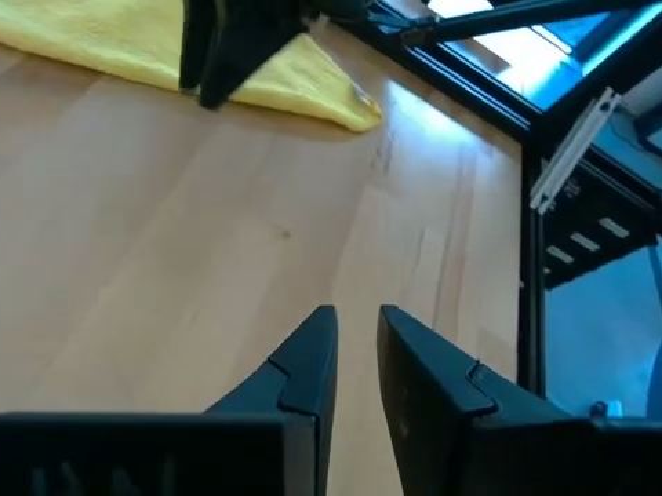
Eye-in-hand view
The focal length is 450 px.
The nearer to the camera, of the spot at 291,431 and the spot at 168,255, is the spot at 291,431.
Of the spot at 258,287 and the spot at 574,234, the one in front from the camera's view is the spot at 258,287.
The spot at 168,291 lies at roughly 29.2 centimetres from the camera.
The segment joining the spot at 345,150 and the spot at 574,234 has a length of 41.6 centimetres.
